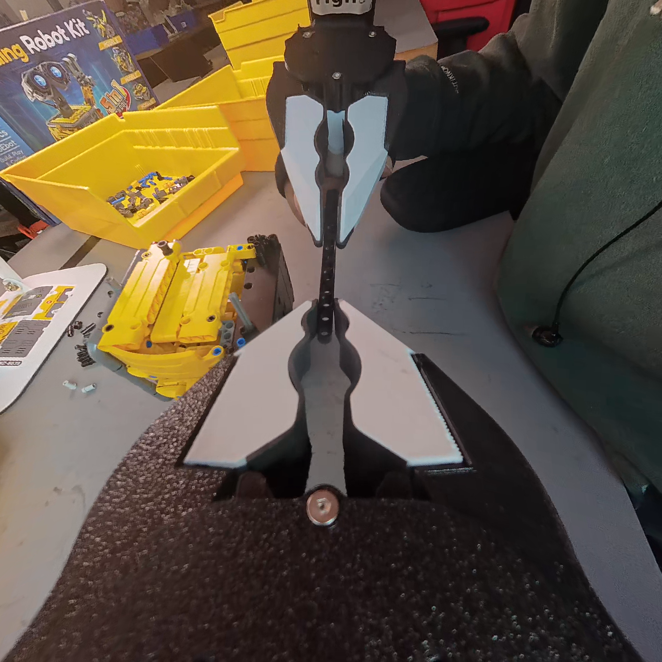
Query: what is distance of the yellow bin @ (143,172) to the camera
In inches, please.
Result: 21.9 in
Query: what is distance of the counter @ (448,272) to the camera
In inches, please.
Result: 10.2 in
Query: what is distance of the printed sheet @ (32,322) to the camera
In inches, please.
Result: 13.1 in
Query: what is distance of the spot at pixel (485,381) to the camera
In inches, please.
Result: 7.7 in
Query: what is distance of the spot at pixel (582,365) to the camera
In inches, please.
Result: 6.3 in
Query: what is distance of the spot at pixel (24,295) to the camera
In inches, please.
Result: 14.5 in
